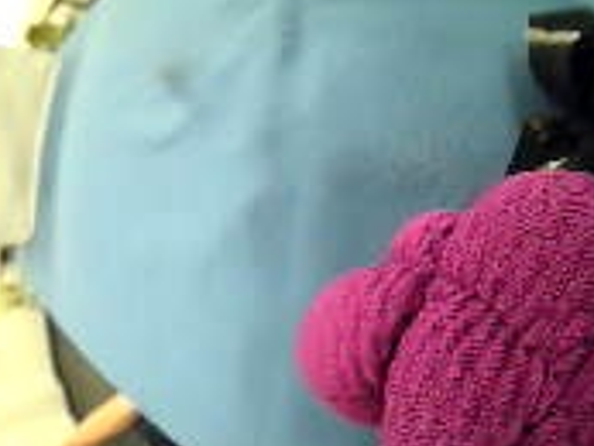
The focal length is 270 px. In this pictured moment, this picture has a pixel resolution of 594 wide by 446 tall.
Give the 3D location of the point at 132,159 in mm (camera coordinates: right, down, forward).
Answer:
(-98, -42, 140)

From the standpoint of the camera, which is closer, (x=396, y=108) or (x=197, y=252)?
(x=396, y=108)

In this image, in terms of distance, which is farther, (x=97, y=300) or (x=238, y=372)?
(x=97, y=300)

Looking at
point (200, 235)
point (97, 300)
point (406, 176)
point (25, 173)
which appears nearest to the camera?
point (406, 176)

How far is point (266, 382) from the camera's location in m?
0.096

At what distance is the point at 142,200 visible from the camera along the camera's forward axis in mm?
133

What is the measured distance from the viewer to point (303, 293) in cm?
9.2

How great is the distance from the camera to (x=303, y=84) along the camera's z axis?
9.4 centimetres

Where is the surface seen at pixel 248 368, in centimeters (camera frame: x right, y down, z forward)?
(-1.7, 6.0, 9.9)

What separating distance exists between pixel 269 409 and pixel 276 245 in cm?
6.9

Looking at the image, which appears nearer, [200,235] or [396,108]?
[396,108]

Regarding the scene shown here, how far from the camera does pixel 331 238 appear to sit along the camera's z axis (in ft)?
0.290

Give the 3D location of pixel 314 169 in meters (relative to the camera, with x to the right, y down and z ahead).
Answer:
(0.006, -0.018, 0.092)

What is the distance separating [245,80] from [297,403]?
132mm

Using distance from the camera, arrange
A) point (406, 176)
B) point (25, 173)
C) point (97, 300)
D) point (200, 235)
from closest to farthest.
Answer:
point (406, 176)
point (200, 235)
point (97, 300)
point (25, 173)

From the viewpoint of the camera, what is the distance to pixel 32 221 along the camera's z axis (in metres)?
0.257

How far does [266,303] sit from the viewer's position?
0.098 metres

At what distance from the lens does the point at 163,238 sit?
0.125 m

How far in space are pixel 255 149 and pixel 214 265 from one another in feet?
0.170

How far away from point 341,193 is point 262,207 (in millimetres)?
30

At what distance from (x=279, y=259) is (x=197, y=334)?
0.058 m

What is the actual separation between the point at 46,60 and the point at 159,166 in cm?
40.3

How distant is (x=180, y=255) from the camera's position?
0.388ft
